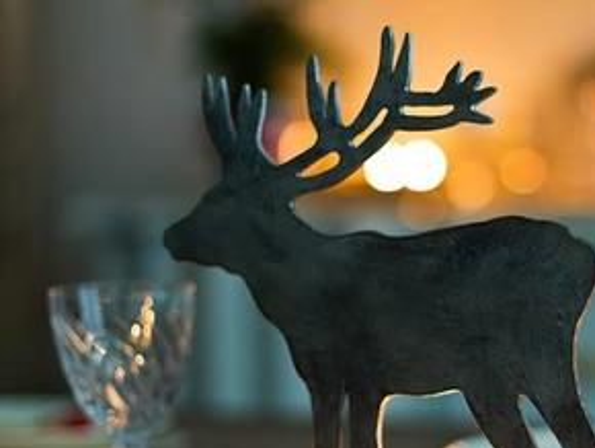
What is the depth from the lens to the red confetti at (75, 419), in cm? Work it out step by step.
Edge pixels: (54, 423), (91, 423)
Real size across the view ≈ 2.5 cm
Size in pixels = 91 - 54 = 37 px
Focal length ≈ 2750 px
Distance = focal length × real size / size in pixels = 2750 × 2.5 / 37 = 185.8 cm
